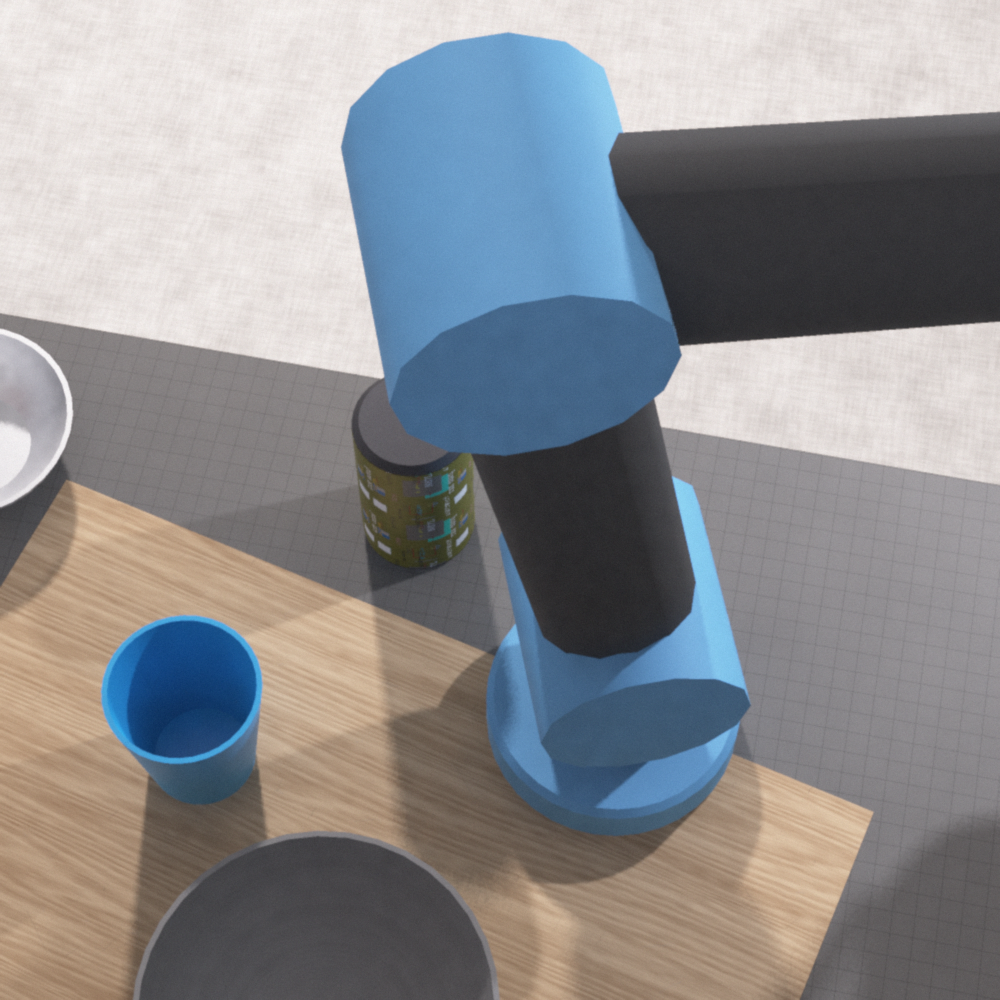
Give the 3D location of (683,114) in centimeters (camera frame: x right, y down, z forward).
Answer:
(21.2, -44.6, 262.7)

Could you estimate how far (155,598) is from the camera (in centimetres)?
132.1

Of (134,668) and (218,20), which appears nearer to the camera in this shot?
(134,668)

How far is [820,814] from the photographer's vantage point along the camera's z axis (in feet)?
4.126

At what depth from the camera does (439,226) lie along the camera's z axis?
0.800 metres

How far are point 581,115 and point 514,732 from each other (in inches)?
19.55

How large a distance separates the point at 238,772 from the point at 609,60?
159.9 cm

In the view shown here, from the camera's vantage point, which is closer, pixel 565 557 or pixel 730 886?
pixel 565 557

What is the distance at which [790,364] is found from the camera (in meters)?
2.468

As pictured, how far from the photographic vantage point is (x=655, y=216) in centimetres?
82.0

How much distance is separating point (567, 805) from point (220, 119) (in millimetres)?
1566

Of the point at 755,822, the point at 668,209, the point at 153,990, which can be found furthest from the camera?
the point at 755,822

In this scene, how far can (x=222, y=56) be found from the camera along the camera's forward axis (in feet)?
8.756

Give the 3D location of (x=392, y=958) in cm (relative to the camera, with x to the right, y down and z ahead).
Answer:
(-5.7, 24.4, 121.1)

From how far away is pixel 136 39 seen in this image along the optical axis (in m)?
2.681

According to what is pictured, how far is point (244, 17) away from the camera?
2.696 m

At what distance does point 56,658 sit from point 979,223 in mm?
659
